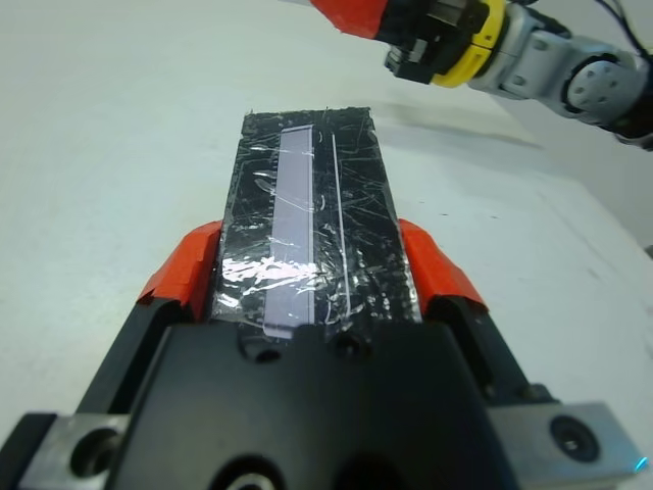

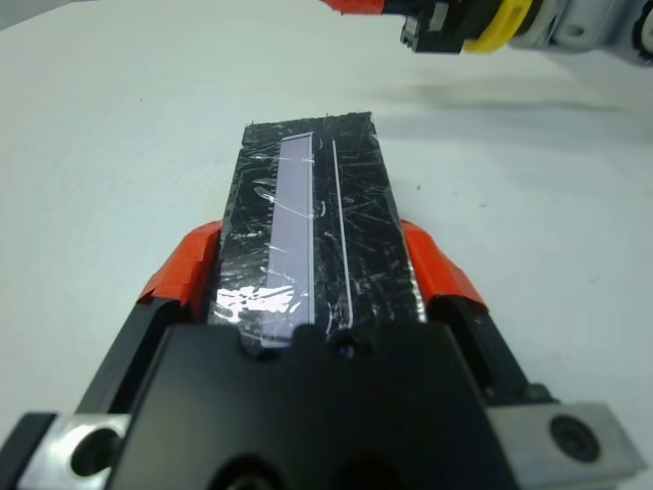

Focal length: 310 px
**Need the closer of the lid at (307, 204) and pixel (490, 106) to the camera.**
The lid at (307, 204) is closer to the camera.

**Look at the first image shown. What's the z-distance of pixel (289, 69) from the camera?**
It's about 319 millimeters away.

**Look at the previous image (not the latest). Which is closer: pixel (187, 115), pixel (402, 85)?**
Pixel (187, 115), I think.

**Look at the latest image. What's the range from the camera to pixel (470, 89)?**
236 millimeters.

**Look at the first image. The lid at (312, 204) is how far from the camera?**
115 millimeters from the camera.

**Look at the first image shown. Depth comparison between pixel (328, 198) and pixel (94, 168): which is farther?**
I think pixel (94, 168).

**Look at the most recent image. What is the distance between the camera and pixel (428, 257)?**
94 millimeters.

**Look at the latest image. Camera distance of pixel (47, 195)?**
About 166 millimeters from the camera.

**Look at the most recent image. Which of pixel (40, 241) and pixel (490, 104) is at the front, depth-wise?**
That's pixel (40, 241).

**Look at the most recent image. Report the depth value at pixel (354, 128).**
135 millimeters or so.

